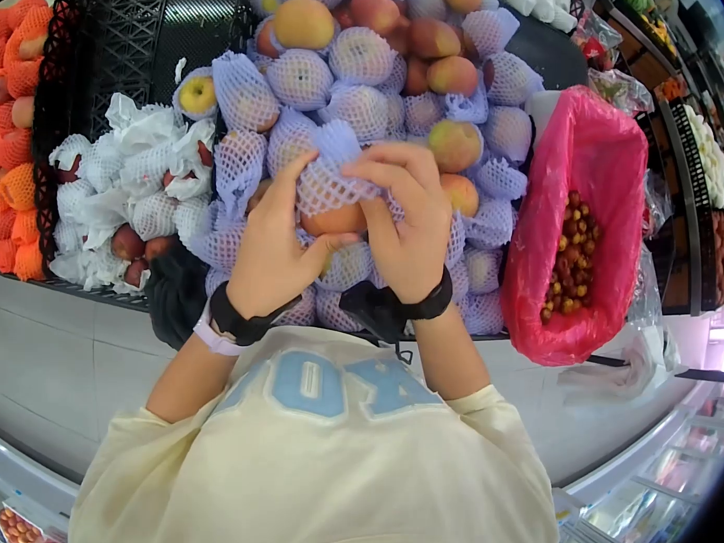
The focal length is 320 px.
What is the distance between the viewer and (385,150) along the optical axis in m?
0.231

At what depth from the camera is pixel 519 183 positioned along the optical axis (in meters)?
0.397

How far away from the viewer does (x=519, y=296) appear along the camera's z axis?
43.8cm

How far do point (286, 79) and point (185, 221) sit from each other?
0.831ft

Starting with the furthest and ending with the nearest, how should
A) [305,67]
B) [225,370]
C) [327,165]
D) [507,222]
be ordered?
[507,222]
[305,67]
[225,370]
[327,165]

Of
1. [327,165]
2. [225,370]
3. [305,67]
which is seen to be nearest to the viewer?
[327,165]

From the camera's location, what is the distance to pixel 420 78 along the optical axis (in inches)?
16.56

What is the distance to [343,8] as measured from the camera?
1.121 feet

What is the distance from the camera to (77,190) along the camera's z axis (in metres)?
0.369

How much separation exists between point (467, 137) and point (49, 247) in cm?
73.7

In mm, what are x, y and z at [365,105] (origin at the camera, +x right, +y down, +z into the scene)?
(12, -199, 353)

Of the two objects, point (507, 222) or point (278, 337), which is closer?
point (278, 337)

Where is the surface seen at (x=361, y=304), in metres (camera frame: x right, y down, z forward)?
(0.000, 0.028, 0.276)

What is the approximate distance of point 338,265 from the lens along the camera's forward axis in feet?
1.334

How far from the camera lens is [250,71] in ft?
1.016

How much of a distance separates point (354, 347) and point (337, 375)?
71 mm

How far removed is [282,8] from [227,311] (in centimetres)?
36.4

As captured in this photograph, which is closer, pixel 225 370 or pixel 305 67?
pixel 225 370

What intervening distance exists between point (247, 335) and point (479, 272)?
14.00 inches

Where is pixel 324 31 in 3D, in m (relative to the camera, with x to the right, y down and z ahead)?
(-0.031, -0.297, 0.315)

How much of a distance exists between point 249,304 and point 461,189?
317mm

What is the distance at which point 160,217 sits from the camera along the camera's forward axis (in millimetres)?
420
